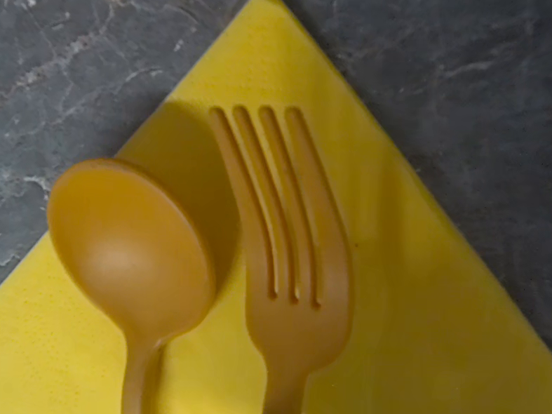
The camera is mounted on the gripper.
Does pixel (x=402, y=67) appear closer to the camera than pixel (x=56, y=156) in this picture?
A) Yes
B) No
A
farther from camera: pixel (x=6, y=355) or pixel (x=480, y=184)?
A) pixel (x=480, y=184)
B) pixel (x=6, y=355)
B
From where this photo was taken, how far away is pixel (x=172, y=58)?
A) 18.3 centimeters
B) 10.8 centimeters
B
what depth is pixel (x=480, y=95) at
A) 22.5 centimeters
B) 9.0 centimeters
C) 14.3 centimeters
B
